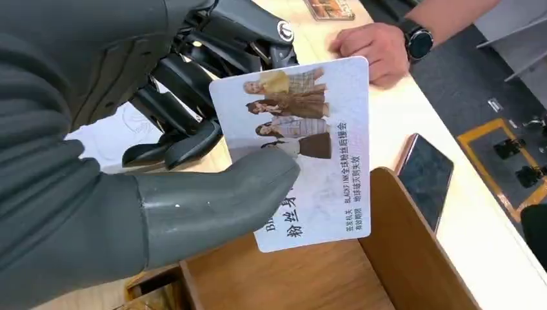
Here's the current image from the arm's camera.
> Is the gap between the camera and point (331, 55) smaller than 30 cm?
No.
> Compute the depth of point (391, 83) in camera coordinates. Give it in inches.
About 17.5 in.
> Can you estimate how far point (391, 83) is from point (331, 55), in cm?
About 10.7 cm.
